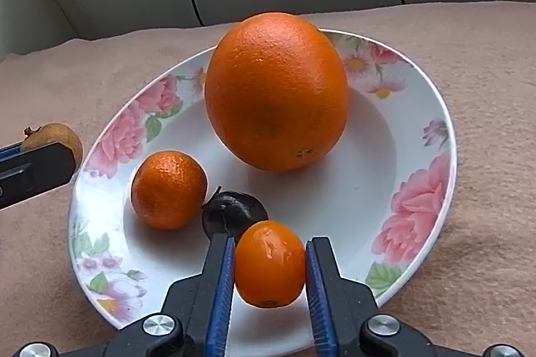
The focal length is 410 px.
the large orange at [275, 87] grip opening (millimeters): 61
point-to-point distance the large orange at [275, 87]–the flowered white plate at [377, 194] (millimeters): 60
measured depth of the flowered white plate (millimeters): 160
